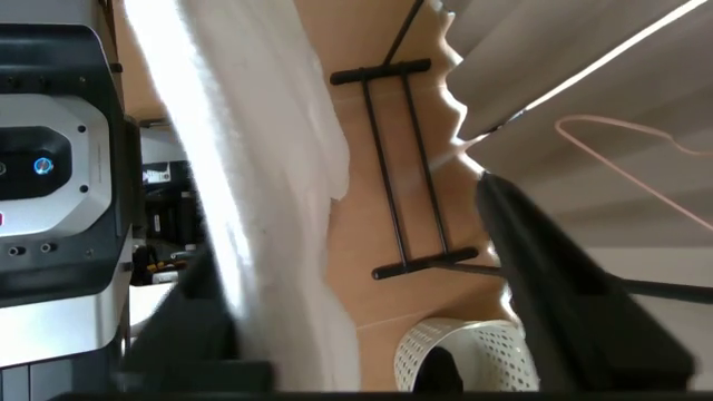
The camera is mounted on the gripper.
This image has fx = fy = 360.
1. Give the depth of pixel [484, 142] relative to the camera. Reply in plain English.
The distance between the lens and pixel [484, 142] is 1.3 m.
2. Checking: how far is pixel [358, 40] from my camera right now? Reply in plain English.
The camera is separated from pixel [358, 40] by 1.4 m.
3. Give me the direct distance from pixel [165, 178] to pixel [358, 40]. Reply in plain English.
Pixel [165, 178] and pixel [358, 40] are 0.9 m apart.
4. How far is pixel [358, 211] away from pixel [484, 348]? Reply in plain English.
As the crow flies, pixel [358, 211] to pixel [484, 348] is 0.7 m.
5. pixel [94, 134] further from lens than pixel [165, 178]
No.
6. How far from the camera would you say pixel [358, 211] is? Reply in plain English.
Pixel [358, 211] appears at a camera distance of 1.3 m.
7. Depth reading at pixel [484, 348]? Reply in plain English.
From the viewpoint of this photo, pixel [484, 348] is 1.2 m away.
